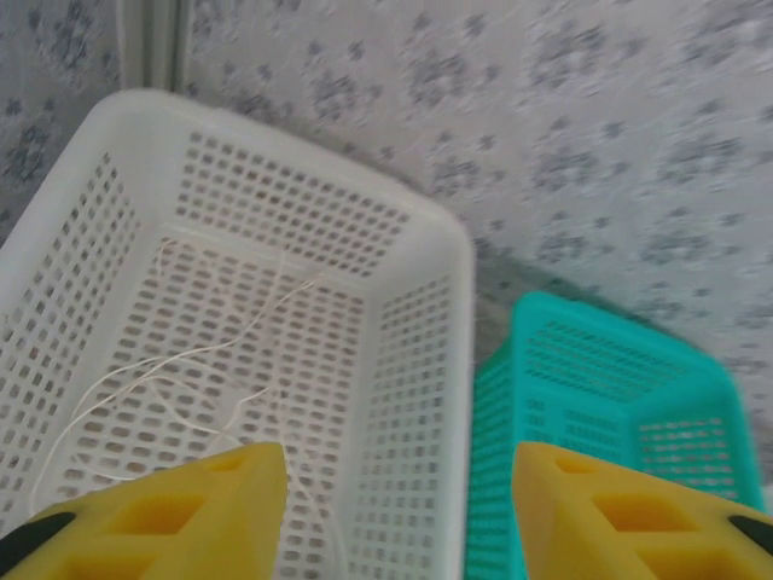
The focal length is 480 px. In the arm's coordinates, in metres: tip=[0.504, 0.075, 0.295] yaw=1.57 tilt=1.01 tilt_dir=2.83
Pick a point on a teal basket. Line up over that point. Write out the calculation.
Teal basket: pixel (581, 380)
Where the gripper would land: (221, 517)
Error right in the image ≈ 0.315 m
Error up in the image ≈ 0.128 m
Image right, in the arm's axes = (cos(yaw), sin(yaw)) = (cos(1.57), sin(1.57)) = (0.001, 1.000)
Image up, in the arm's axes = (-sin(yaw), cos(yaw)) = (-1.000, 0.001)
Move = error right × image right + error up × image up = 0.315 × (0.001, 1.000) + 0.128 × (-1.000, 0.001) = (-0.128, 0.315) m
Target = tip + move = (0.504, 0.075) + (-0.128, 0.315) = (0.376, 0.390) m
Distance to move = √((-0.128)² + 0.315²) = 0.340 m
Lined up to begin with (within 0.02 m)? 0.340 ≥ 0.02, so no
